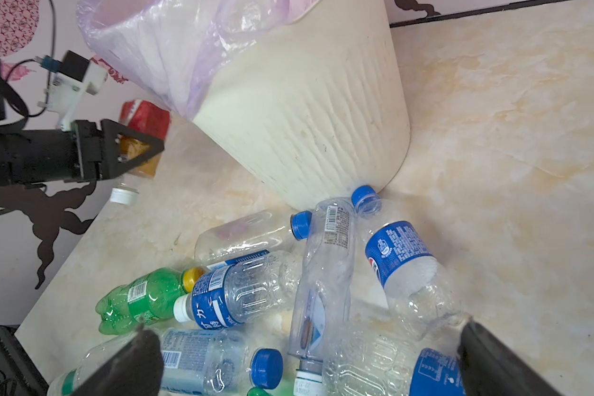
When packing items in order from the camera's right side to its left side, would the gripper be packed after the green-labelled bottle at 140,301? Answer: no
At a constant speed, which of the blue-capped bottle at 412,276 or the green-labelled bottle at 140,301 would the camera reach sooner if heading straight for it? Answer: the blue-capped bottle
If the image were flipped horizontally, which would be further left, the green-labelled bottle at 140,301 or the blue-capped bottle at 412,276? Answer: the blue-capped bottle
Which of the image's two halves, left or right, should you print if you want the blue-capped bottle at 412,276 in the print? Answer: right
